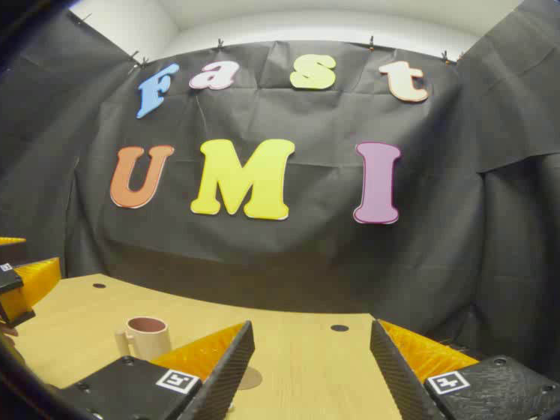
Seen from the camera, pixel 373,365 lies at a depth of 0.37 m.
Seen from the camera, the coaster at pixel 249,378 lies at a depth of 0.34 m.
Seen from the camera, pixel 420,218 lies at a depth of 0.69 m.
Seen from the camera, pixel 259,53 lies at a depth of 1.07 m.
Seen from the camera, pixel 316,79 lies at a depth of 0.96 m.
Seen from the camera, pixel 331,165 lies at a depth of 0.80 m.
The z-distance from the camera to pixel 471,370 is 0.05 m.
